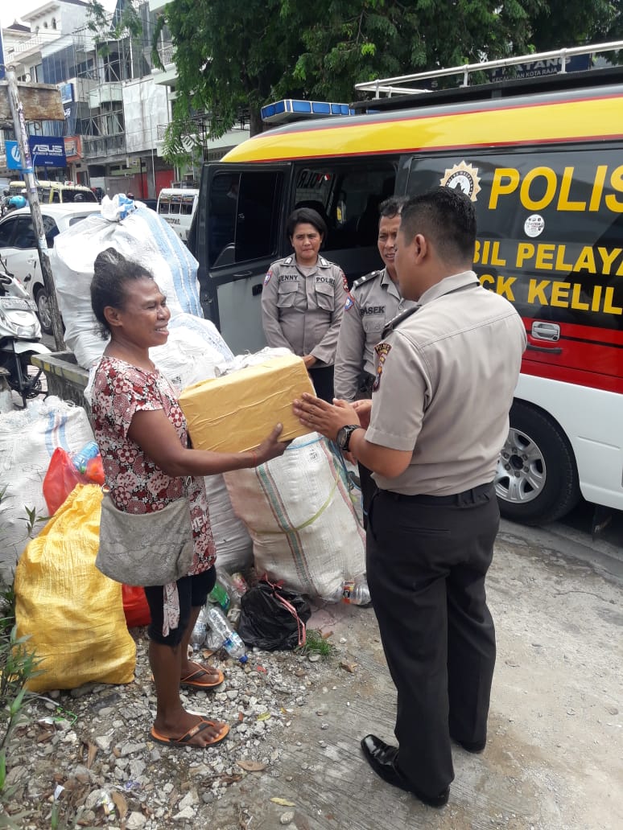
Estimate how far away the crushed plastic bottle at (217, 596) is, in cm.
293.0
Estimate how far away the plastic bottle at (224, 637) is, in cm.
270.9
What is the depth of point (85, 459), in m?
3.199
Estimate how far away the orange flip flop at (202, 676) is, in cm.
248.2
